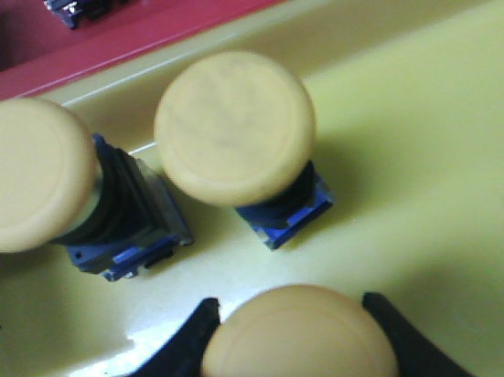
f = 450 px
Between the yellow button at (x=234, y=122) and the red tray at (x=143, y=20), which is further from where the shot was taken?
Probably the red tray.
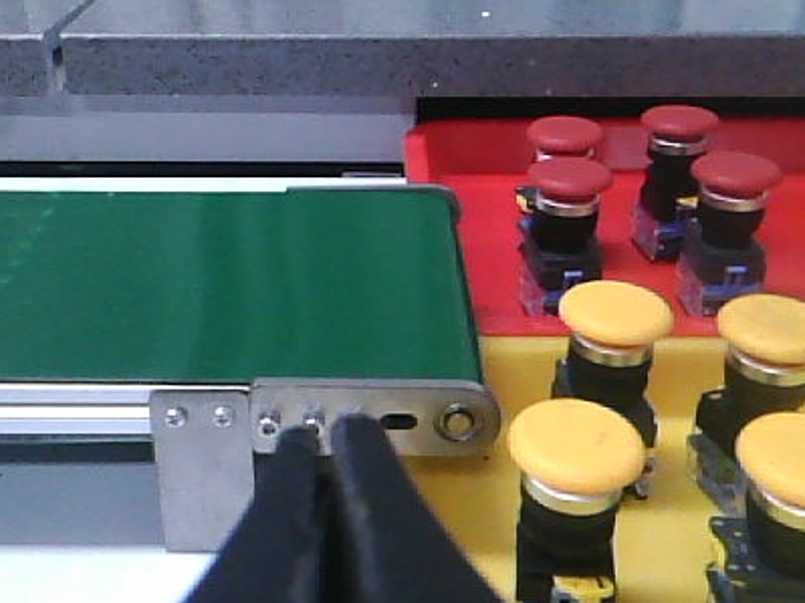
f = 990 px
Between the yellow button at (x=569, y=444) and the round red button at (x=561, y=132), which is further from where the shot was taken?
Probably the round red button.
